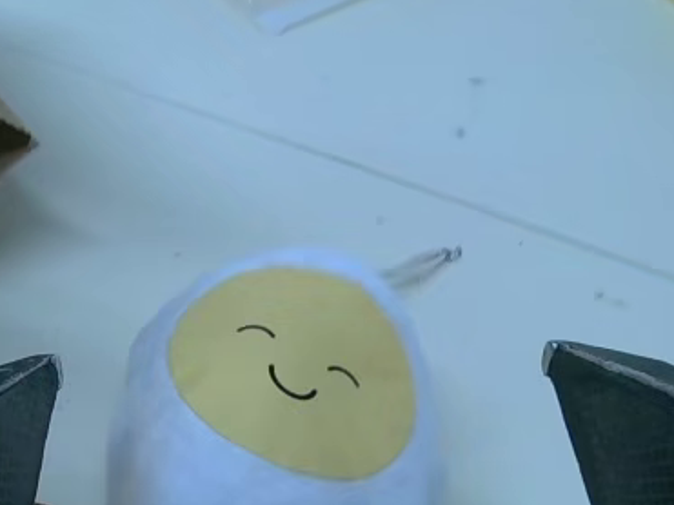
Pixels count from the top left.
Question: I want the one farther from the camera, the spot at <627, 335> or the white egg plush toy at <280, 427>.
Answer: spot at <627, 335>

Question: Which is nearer in depth, the spot at <573, 395> or the spot at <351, 351>?
Answer: spot at <573, 395>

Question: Estimate how far the spot at <627, 335> lies from the spot at <351, 351> in the physical scene. Use m. Round it.
Answer: 0.12

Question: how far between the spot at <238, 15> and the white egg plush toy at <280, 427>
Use m. Round it.
Answer: 0.26

Question: Which is more close to camera, the spot at <211, 435> or the spot at <313, 28>?
Answer: spot at <211, 435>

Question: Please tell me the depth of the spot at <382, 407> as seen from the camera. Use m. Round it.
Answer: 0.13

